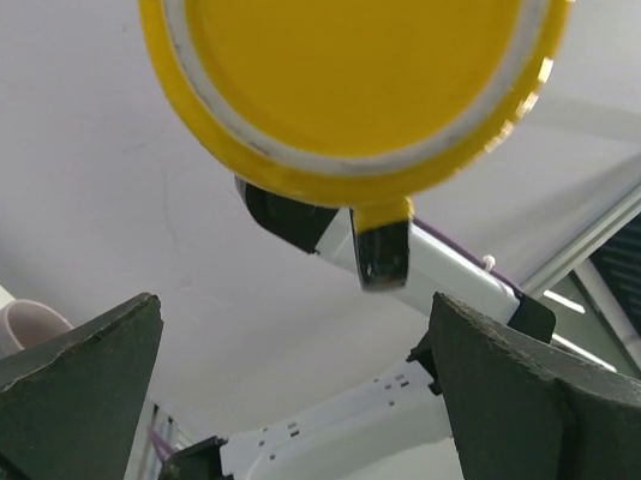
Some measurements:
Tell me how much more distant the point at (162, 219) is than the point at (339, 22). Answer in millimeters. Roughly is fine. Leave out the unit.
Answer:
553
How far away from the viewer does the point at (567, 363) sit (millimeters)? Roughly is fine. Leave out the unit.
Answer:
92
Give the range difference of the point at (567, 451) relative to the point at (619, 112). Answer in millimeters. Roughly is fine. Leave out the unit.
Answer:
-662
